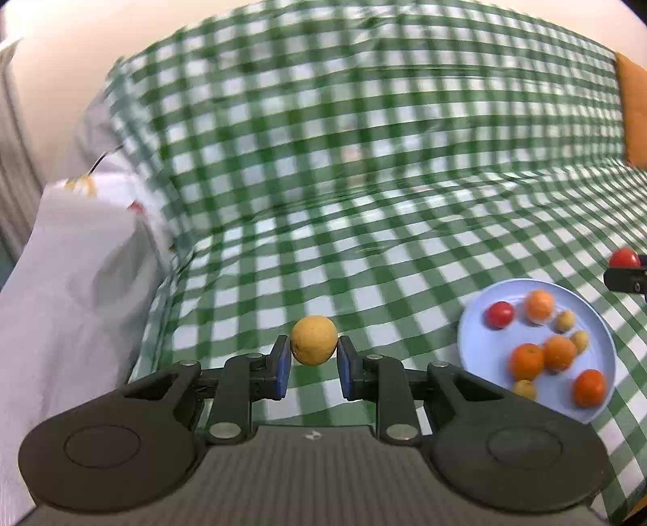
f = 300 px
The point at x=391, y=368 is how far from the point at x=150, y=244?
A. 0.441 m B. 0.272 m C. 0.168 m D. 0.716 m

A. 0.441 m

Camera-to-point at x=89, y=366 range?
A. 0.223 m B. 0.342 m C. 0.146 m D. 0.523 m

A. 0.223 m

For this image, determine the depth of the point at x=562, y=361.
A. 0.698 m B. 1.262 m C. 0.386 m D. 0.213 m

D. 0.213 m

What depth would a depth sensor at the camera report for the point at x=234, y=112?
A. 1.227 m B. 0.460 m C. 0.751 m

B. 0.460 m

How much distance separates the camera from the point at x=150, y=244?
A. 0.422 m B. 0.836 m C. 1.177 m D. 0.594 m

A. 0.422 m

